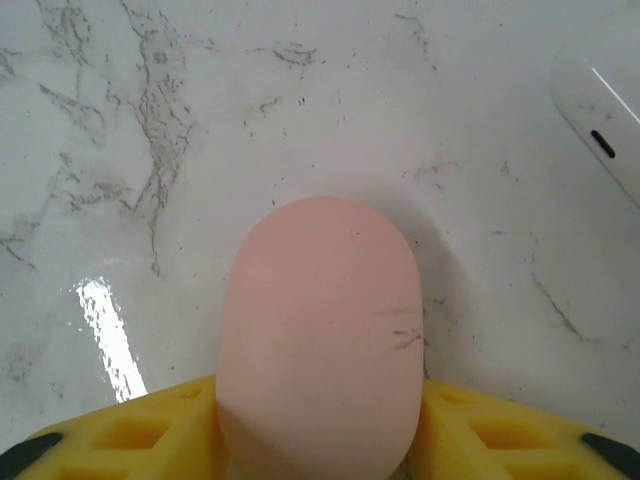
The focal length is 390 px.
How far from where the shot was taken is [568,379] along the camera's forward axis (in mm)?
91

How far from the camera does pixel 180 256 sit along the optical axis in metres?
0.108

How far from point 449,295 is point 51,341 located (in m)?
0.106

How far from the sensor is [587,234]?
0.327 feet

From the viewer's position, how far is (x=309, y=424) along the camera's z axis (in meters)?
0.071

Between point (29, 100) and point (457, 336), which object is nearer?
point (457, 336)

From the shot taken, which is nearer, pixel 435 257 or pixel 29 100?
pixel 435 257

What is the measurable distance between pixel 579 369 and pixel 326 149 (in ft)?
0.279

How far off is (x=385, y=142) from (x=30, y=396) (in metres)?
0.117

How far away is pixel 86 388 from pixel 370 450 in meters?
0.076

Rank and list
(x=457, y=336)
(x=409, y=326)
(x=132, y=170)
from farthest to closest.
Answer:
(x=132, y=170)
(x=457, y=336)
(x=409, y=326)

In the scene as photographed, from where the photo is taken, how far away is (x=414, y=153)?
0.110 metres

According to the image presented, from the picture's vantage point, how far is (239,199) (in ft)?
0.364

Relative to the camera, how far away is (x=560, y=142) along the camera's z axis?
4.21 inches

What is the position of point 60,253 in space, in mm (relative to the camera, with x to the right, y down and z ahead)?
(-75, 4, 111)

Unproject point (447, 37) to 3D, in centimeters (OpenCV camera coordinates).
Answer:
(3.9, -6.2, 11.9)

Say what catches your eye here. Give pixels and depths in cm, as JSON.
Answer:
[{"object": "pink pebble-shaped charging case", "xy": [320, 330], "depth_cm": 7.4}]

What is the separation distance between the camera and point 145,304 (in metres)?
0.105
